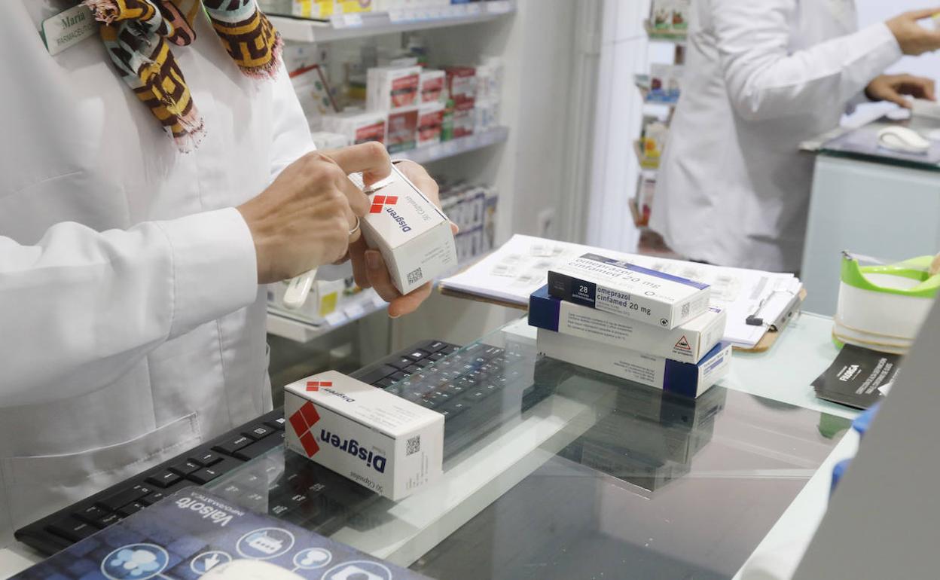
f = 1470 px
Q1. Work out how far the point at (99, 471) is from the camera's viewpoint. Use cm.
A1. 100.8 centimetres.

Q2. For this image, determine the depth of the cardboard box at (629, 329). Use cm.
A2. 97.0 centimetres.

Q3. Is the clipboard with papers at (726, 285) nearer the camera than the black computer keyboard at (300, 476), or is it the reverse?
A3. The black computer keyboard.

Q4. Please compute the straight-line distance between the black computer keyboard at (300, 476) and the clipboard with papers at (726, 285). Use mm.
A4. 474 millimetres.

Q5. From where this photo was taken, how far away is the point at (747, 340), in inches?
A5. 42.1 inches.

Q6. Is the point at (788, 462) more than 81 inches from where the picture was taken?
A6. No.

